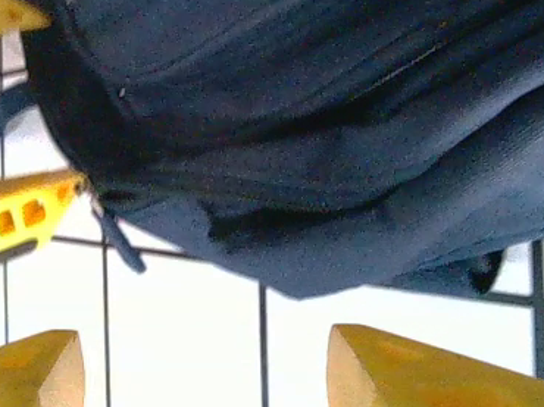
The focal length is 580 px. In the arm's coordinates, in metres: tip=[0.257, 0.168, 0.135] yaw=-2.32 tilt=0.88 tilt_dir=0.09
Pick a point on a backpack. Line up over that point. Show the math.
Backpack: pixel (347, 52)
Spot straight below the gripper: (444, 272)
Offset right in the image ≈ -0.010 m
Offset up in the image ≈ 0.063 m
Image right, in the arm's axes = (cos(yaw), sin(yaw)) = (cos(-2.32), sin(-2.32)) = (-0.681, -0.732)
Image up, in the arm's axes = (-sin(yaw), cos(yaw)) = (0.732, -0.681)
Move = offset right * image right + offset up * image up = -0.010 * (-0.681, -0.732) + 0.063 * (0.732, -0.681) = (0.053, -0.036) m
Goal = tip + move = (0.257, 0.168) + (0.053, -0.036) = (0.310, 0.132) m
Length of the move = sqrt(0.053^2 + (-0.036)^2) = 0.064 m
Lined up before the move (within 0.02 m)? 0.064 >= 0.02, so no
